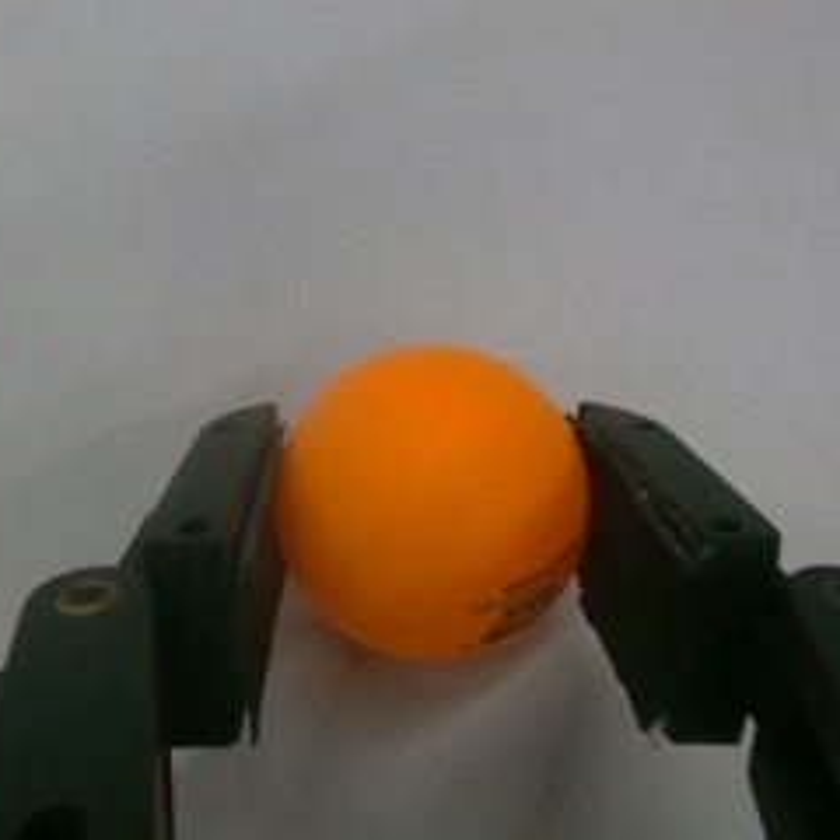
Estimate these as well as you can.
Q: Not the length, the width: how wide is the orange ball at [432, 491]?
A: 1.3 in, roughly.
